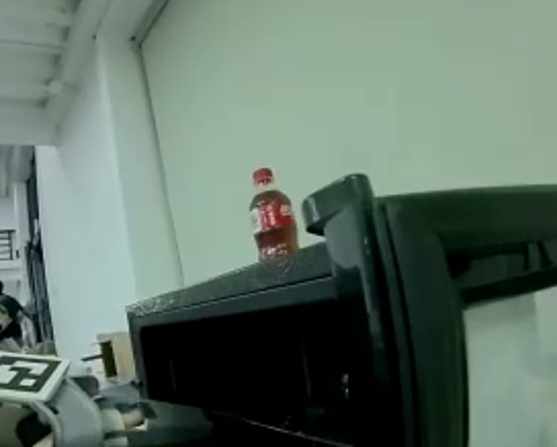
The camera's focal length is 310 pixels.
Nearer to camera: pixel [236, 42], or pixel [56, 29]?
pixel [236, 42]
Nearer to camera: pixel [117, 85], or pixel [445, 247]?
pixel [445, 247]
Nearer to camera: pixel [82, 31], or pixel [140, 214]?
pixel [140, 214]
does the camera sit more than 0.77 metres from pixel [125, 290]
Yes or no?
Yes.
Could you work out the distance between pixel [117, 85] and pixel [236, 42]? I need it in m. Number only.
0.74
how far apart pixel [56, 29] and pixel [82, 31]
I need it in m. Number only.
0.28
